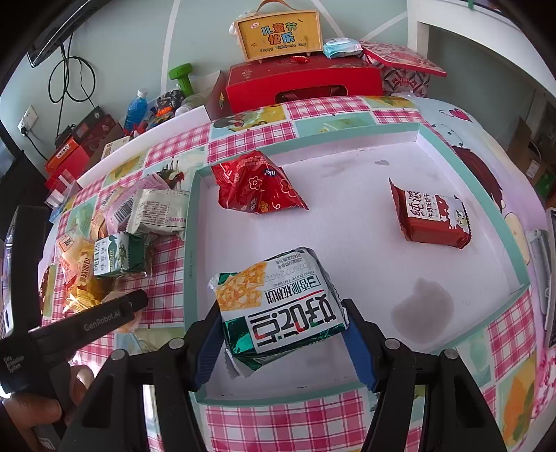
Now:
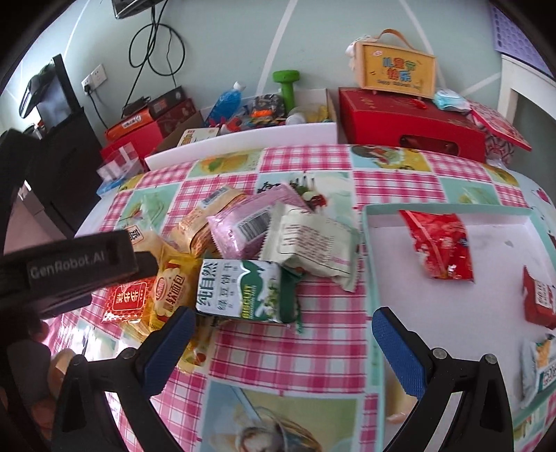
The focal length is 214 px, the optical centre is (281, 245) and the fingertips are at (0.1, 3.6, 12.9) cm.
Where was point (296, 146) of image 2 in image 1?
[174, 136]
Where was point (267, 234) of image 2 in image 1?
[130, 215]
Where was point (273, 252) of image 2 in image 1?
[132, 226]
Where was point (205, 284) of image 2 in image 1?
[96, 257]
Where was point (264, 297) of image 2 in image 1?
[117, 255]
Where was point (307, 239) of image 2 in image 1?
[150, 210]
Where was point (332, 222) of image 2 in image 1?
[171, 192]
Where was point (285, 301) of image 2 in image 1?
[132, 255]
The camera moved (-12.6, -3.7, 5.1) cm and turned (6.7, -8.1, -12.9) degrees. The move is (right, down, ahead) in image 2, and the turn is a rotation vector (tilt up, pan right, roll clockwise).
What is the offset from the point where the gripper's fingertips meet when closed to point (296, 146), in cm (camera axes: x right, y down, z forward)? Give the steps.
Match in image 1: (174, 136)
Lens distortion: too large to triangulate
Depth ≈ 30.7 cm
Right of the camera ≈ 2.3 cm
Down from the camera ≈ -15.4 cm
Offset = (right, down, depth) - fingertips = (2.3, -15.4, 30.7) - (0.1, 3.6, 12.9) = (2.2, -19.0, 17.8) cm
If I closed now, would that point be between the fingertips? no
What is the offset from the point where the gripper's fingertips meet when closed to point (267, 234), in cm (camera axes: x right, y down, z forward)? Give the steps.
Match in image 1: (130, 215)
Lens distortion: too large to triangulate
Depth ≈ 18.3 cm
Right of the camera = (x - centre x) * depth / focal length = (267 - 281) * 18.3 / 214 = -1.2 cm
Down from the camera = (y - centre y) * depth / focal length = (234 - 245) * 18.3 / 214 = -0.9 cm
Offset = (right, down, depth) - fingertips = (-1.2, -0.9, 18.3) - (0.1, 3.6, 12.9) = (-1.3, -4.5, 5.4) cm
If I closed now, would that point be between the fingertips? no
